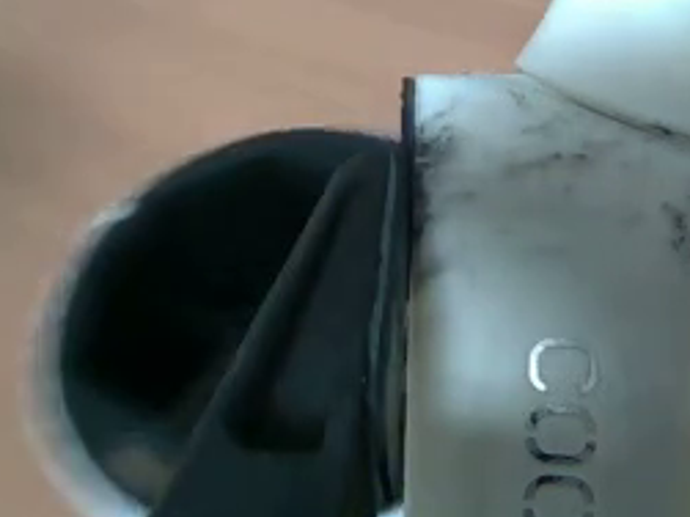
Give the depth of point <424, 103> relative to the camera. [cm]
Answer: Roughly 13.5 centimeters
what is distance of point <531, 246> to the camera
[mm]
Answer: Roughly 126 millimeters
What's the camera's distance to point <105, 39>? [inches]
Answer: Roughly 29.0 inches
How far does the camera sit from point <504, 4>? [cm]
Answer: Roughly 68.3 centimeters
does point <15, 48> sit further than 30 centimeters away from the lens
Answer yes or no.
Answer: Yes
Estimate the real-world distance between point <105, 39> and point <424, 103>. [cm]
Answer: Roughly 65.0 centimeters
